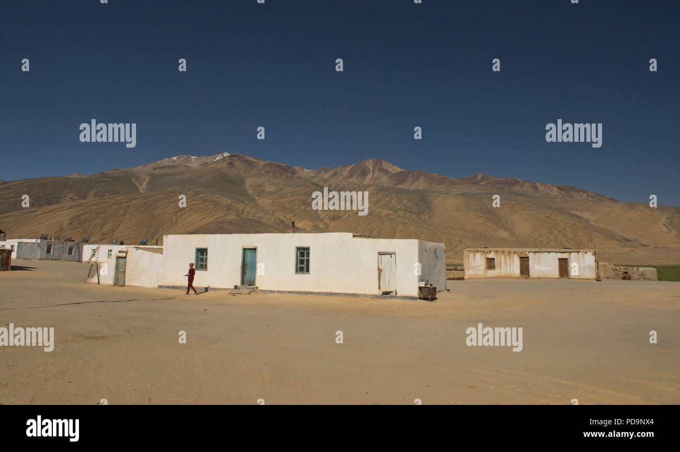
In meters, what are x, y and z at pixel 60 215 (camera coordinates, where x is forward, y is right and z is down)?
(78.25, -51.41, -1.98)

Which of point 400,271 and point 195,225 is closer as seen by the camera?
point 400,271

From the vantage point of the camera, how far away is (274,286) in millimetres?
22797

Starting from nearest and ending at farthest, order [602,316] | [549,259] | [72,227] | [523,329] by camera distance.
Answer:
[523,329]
[602,316]
[549,259]
[72,227]

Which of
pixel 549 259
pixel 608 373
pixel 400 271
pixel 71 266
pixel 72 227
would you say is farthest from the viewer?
pixel 72 227

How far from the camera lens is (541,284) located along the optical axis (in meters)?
30.5

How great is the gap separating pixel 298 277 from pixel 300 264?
0.70 meters

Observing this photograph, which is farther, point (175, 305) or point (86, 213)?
point (86, 213)

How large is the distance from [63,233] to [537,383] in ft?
270

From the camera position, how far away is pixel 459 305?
60.9 ft

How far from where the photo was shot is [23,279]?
2786 centimetres

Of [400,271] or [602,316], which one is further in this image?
[400,271]

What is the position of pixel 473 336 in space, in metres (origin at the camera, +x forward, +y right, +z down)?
(10.95, 3.45, 2.85)

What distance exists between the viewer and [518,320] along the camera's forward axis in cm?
1423

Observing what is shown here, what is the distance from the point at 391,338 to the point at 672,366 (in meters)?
5.60

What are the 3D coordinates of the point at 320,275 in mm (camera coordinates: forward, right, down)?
(21953, -1014, 2582)

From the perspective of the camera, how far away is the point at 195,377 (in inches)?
258

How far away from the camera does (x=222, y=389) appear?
602 cm

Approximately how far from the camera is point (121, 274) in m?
25.2

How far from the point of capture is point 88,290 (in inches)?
865

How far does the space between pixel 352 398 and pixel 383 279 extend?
1521cm

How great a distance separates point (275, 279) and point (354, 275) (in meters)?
4.52

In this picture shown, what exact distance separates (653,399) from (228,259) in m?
20.7
